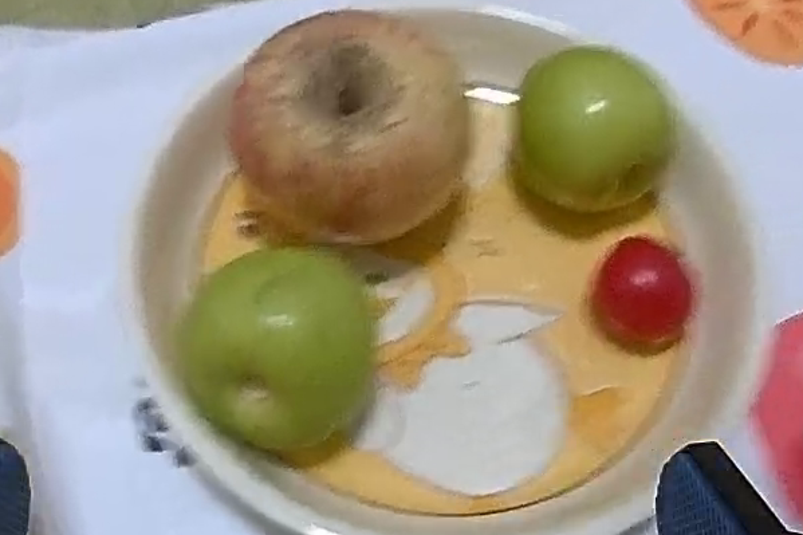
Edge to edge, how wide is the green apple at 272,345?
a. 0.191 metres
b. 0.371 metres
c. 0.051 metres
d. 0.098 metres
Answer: c. 0.051 metres
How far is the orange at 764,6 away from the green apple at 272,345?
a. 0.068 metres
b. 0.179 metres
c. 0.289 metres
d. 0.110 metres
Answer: c. 0.289 metres
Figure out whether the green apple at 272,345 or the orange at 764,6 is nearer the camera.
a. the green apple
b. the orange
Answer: a. the green apple
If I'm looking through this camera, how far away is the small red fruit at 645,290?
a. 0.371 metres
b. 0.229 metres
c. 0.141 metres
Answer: b. 0.229 metres
